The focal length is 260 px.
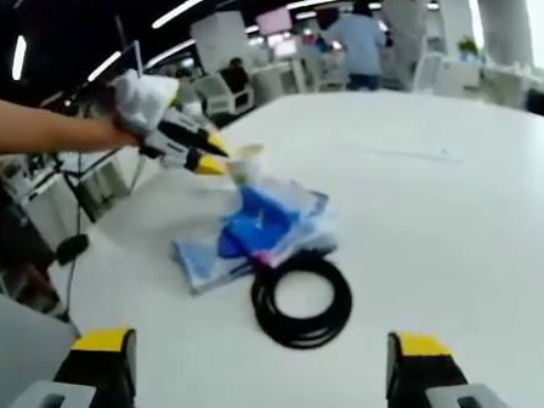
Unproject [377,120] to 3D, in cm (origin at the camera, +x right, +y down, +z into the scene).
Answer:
(29.1, -23.2, 64.6)

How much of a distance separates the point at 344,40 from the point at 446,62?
3.835 ft

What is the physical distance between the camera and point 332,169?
0.47 m

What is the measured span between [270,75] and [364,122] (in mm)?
3150

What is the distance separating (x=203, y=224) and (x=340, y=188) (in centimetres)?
23.4

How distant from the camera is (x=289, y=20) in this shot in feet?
9.14

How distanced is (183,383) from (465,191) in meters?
0.46

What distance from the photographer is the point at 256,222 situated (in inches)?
13.37

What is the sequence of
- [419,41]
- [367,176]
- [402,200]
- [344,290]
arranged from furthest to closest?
[419,41]
[367,176]
[402,200]
[344,290]

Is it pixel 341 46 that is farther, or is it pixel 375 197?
pixel 341 46

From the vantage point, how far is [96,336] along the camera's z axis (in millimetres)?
78

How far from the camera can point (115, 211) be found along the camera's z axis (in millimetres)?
557

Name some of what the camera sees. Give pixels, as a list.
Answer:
- cable coil (301, 300)

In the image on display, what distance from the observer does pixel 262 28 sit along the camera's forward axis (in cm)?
303.5

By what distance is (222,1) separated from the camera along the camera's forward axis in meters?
4.34

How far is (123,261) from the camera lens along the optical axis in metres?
0.38

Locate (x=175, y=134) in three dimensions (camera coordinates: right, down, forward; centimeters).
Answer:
(-14.2, -10.6, 35.4)

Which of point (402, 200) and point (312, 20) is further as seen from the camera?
point (312, 20)
